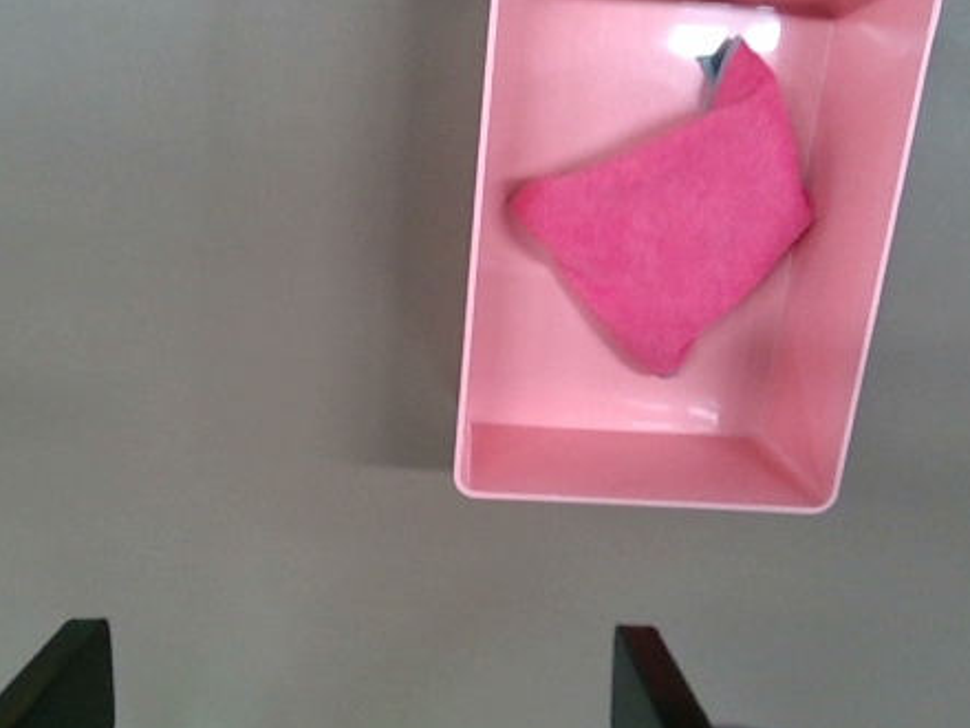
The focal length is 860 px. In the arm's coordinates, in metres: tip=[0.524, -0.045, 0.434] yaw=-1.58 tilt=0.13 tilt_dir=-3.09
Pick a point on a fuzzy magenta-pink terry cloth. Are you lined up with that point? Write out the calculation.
Fuzzy magenta-pink terry cloth: at (669, 230)
Where the gripper would land: (399, 267)
Gap right in the picture ≈ 0.177 m
Gap up in the picture ≈ 0.027 m
Picture right, in the arm's axes = (cos(yaw), sin(yaw)) = (cos(-1.58), sin(-1.58)) = (-0.009, -1.000)
Picture up, in the arm's axes = (-sin(yaw), cos(yaw)) = (1.000, -0.009)
Move = gap right · picture right + gap up · picture up = 0.177 · (-0.009, -1.000) + 0.027 · (1.000, -0.009) = (0.025, -0.177) m
Target = tip + move = (0.524, -0.045) + (0.025, -0.177) = (0.549, -0.222) m
Length of the move = √(0.025² + (-0.177)²) = 0.179 m
Lined up (within 0.02 m)? 0.179 ≥ 0.02, so no
